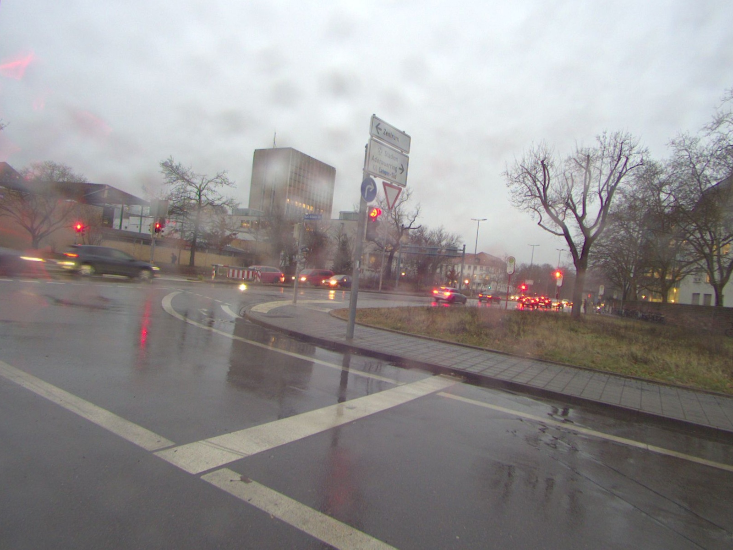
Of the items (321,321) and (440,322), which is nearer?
(321,321)

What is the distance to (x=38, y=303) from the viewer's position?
11144mm

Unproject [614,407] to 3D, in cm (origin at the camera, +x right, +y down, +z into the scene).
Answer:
(401, 206, 724)

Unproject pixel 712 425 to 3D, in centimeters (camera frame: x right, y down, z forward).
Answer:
(516, 216, 665)

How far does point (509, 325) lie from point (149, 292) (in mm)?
12867

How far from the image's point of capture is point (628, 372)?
9.80 metres

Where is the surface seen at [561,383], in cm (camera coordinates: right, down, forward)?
(363, 195, 834)

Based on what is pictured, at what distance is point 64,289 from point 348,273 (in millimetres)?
64570

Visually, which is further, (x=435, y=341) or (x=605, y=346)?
(x=605, y=346)

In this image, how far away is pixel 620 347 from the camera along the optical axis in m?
13.3

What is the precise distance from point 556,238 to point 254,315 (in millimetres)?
17337

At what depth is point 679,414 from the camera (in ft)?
23.3

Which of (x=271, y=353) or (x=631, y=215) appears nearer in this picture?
(x=271, y=353)

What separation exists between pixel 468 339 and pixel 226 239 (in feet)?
122

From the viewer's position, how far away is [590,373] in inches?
384

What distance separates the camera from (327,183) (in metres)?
11.2

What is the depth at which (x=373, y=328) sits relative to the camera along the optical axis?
13.2 m

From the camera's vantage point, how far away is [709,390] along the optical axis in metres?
8.91

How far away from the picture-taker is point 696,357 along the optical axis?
11892 millimetres

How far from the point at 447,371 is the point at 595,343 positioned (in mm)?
7124

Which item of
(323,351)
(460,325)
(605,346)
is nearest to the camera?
(323,351)

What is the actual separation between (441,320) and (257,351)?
862 centimetres

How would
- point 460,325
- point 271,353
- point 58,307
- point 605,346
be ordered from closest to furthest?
1. point 271,353
2. point 58,307
3. point 605,346
4. point 460,325
